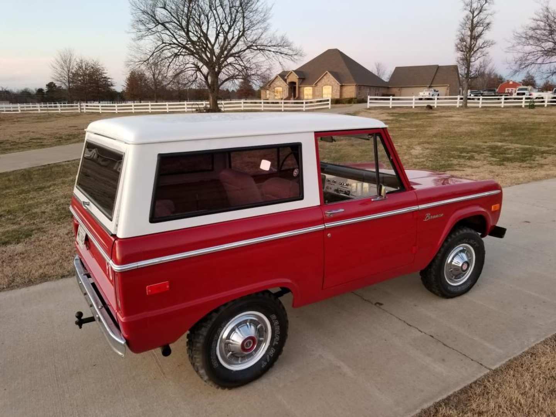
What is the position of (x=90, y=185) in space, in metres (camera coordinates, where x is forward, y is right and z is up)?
(3.06, -1.41, 0.17)

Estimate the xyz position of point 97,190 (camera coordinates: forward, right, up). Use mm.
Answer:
(2873, -1272, 129)

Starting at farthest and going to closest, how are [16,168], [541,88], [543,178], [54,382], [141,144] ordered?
[541,88]
[16,168]
[543,178]
[54,382]
[141,144]

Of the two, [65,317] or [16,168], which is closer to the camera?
[65,317]

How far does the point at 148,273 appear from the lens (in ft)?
7.50

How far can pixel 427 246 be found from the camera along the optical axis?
3600 millimetres

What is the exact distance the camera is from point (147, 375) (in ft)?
9.70

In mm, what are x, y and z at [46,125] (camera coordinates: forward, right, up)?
(27719, -15765, 5631)

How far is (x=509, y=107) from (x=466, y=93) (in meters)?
3.34

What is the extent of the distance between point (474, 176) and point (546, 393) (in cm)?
769

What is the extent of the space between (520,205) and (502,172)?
3.28 metres

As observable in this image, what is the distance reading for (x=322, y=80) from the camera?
5231 cm

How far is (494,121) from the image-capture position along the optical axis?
21.8 meters

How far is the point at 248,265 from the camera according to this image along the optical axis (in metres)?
2.61

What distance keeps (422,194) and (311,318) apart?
1.48 m

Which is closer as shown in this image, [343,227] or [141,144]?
[141,144]

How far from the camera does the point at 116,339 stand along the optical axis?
2.36m

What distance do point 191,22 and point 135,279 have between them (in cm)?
3832

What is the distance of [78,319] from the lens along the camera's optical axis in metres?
3.06

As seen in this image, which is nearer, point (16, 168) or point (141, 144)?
point (141, 144)

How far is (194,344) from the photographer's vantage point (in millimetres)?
2607

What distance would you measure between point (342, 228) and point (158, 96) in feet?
231

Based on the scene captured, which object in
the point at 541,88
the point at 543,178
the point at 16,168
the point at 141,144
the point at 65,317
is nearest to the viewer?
the point at 141,144
